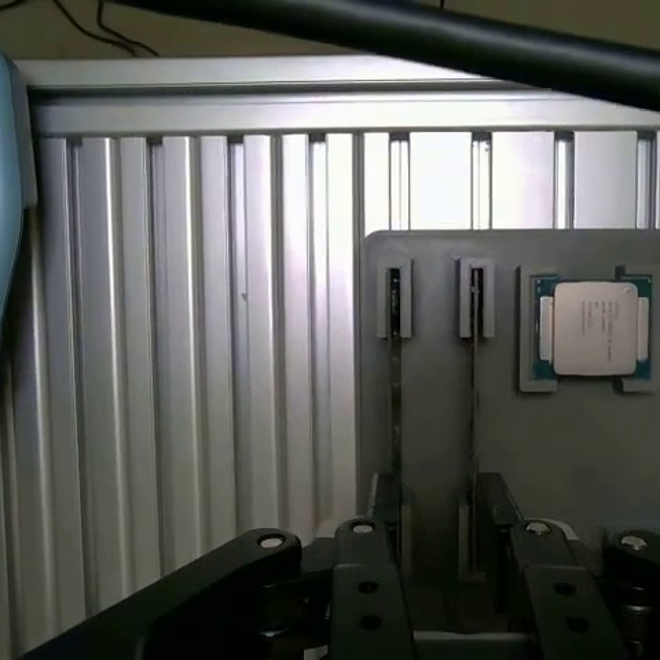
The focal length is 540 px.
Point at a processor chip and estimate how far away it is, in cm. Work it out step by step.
Location: (594, 312)
Endpoints: (595, 282), (595, 376)
Size in pixels = 376 - 282 = 94 px
Real size: about 4.2 cm
Depth = focal length * real size / size in pixels = 540 * 4.2 / 94 = 24.1 cm
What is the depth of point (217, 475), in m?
0.272
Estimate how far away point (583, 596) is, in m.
0.082
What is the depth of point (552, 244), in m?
0.253
